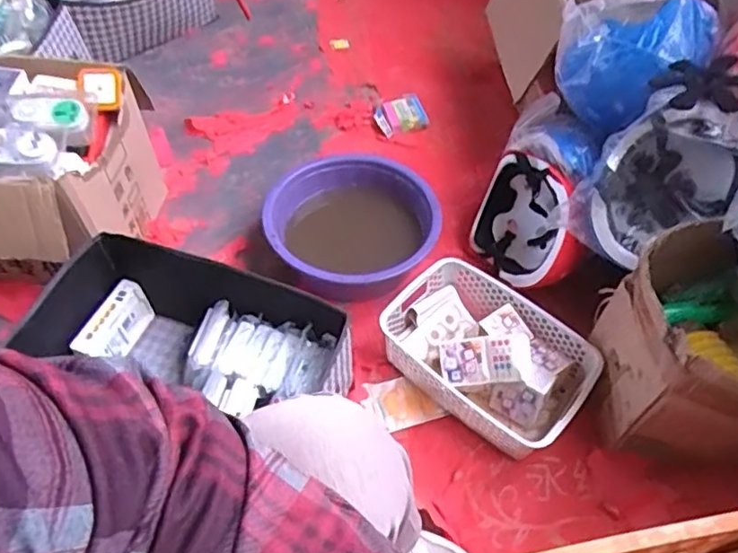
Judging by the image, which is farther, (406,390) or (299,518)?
(406,390)

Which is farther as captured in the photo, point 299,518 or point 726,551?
point 726,551

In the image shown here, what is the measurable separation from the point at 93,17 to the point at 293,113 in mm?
623

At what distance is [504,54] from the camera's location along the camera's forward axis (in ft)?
3.98

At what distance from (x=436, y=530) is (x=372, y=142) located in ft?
2.65

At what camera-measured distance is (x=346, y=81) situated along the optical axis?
147.6cm

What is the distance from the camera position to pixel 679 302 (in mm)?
838

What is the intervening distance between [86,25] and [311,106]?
0.70 m

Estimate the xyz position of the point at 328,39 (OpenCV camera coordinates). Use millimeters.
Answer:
(-105, -612, 1586)

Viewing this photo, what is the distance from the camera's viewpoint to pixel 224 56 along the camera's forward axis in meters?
1.59

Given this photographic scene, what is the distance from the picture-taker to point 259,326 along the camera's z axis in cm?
89.8

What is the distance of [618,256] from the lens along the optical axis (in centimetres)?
86.5

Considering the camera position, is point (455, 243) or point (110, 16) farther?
point (110, 16)

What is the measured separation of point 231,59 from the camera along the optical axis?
1.58m

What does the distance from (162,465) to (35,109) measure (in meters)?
0.84

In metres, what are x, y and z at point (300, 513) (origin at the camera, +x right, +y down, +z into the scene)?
(-0.035, 0.121, 0.308)

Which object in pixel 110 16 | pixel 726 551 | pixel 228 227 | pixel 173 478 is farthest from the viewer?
pixel 110 16

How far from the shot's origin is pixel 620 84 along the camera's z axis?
87.6cm

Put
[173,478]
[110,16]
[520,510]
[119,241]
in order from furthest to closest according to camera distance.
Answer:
[110,16] > [119,241] > [520,510] > [173,478]

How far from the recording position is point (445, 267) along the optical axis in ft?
3.24

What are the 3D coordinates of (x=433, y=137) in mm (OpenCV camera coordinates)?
(137, -295, 1300)

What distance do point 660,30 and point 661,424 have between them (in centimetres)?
52.8

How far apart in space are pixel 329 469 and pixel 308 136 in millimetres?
1047
